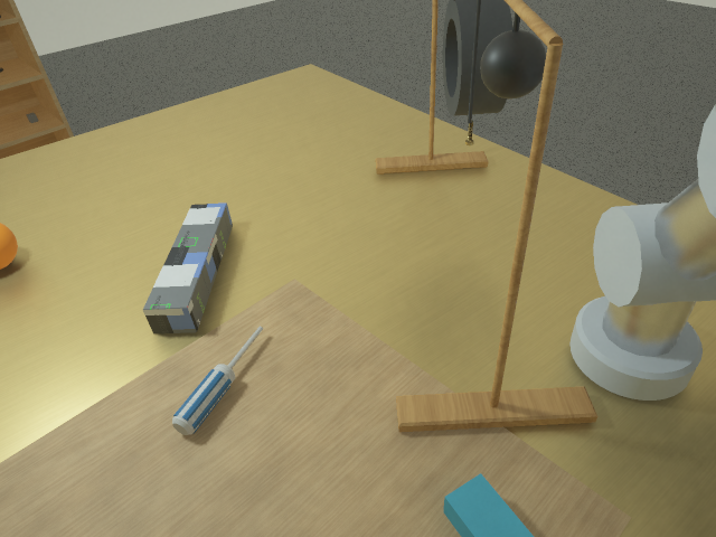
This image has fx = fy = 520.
depth order the spot at pixel column 178, row 264 vs the screwdriver at column 208, row 394 - farther:
spot at pixel column 178, row 264
farther from viewpoint the box at column 189, row 271 vs the ball at column 512, row 64:
box
Euclidean the box at column 189, row 271–the screwdriver at column 208, row 394 (centimetres):
15.8
nearer of the spot at pixel column 215, row 218 and the spot at pixel column 274, row 433:
spot at pixel column 274, row 433
lens-to-spot at pixel column 603, row 344 distance (centimetres):
44.6
depth reading for the spot at pixel column 625, row 330 (centimetres):
42.9
